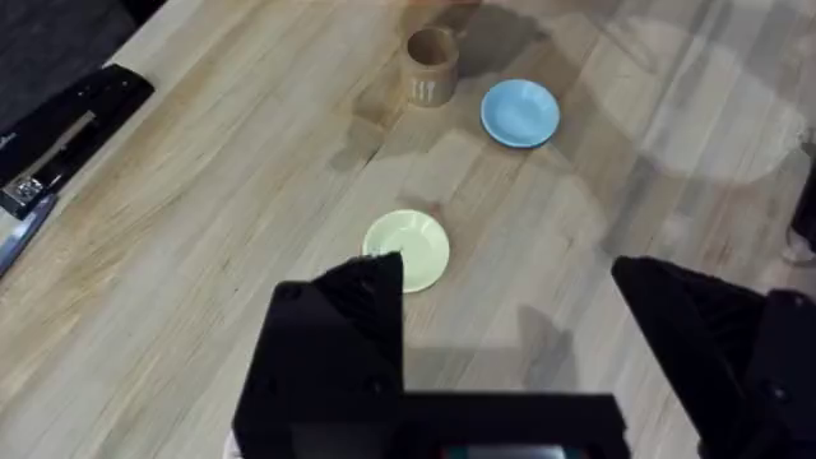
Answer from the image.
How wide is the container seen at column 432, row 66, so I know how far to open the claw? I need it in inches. ~2.0in
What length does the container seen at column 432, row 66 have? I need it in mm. ~76mm
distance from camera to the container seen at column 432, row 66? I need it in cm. ~43.6cm
